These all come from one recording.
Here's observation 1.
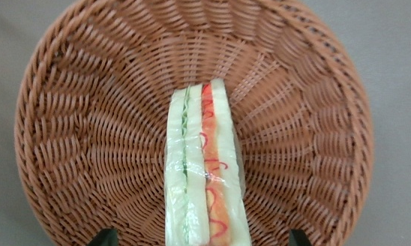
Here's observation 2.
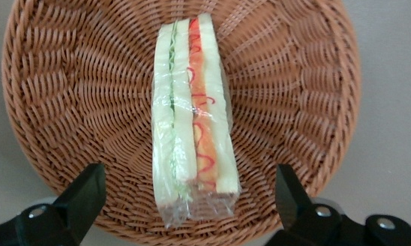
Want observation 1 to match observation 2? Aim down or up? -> down
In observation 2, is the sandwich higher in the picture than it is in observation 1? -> yes
